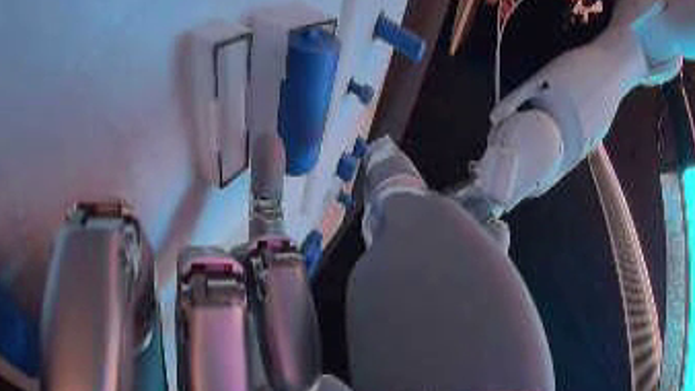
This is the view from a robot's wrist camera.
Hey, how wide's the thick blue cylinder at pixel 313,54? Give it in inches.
0.9 in.
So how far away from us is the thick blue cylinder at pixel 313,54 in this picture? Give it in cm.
10.9 cm.
